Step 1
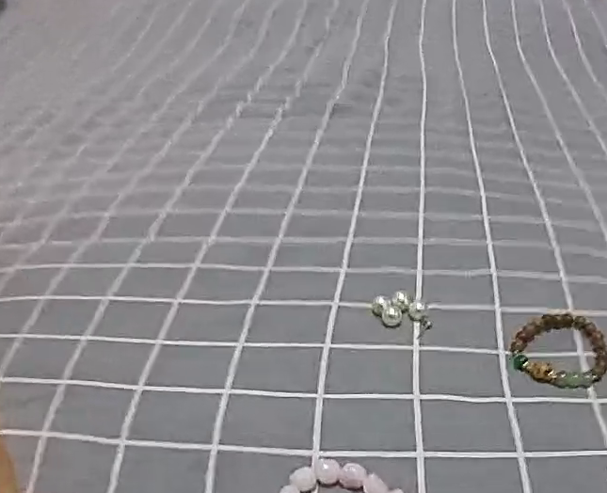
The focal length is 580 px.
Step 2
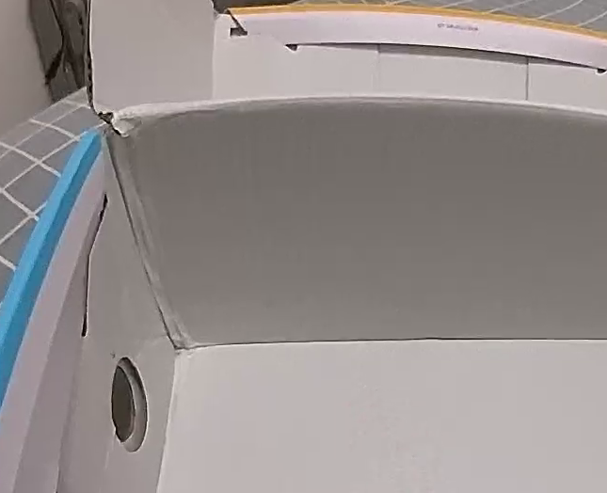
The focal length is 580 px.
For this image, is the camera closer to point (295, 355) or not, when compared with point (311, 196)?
No
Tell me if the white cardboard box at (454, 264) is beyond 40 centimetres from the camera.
No
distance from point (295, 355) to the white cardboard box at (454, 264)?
About 8.1 centimetres
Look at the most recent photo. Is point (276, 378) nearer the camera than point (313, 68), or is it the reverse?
Point (276, 378)
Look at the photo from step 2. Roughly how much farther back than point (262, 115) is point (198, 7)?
About 15.8 centimetres
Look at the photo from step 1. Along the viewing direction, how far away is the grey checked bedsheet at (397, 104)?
About 62.8 centimetres
